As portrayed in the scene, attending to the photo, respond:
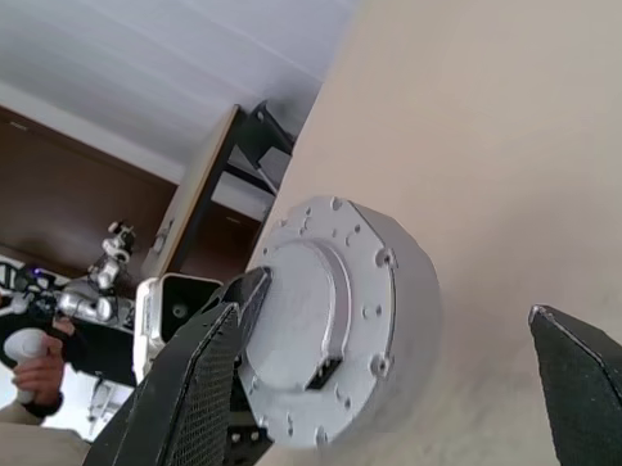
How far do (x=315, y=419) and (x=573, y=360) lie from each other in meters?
0.077

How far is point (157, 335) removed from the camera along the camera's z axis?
0.242m

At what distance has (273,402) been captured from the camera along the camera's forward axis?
6.18 inches

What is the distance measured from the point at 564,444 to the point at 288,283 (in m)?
0.097

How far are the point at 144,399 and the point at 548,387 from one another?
2.85 inches

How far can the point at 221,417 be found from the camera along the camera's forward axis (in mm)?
88

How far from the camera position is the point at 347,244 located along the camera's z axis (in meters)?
0.154

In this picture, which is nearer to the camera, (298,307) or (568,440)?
(568,440)

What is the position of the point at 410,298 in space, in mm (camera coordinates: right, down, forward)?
(27, 17, 135)

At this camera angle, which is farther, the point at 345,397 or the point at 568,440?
the point at 345,397

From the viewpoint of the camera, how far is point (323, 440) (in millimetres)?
137

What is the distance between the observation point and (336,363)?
14.2 centimetres

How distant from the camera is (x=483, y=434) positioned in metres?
0.201

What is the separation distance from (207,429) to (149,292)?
185mm

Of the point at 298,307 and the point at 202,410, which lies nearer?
the point at 202,410

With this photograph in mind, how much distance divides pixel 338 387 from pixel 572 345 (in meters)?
0.069

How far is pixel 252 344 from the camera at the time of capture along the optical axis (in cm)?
17.2

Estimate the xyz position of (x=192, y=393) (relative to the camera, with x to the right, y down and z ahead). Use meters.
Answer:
(-0.018, 0.024, 0.075)

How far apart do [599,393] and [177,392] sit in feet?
0.211

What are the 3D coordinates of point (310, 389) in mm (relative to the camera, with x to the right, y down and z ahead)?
(0, 45, 145)

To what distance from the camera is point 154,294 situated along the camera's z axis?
0.252 m
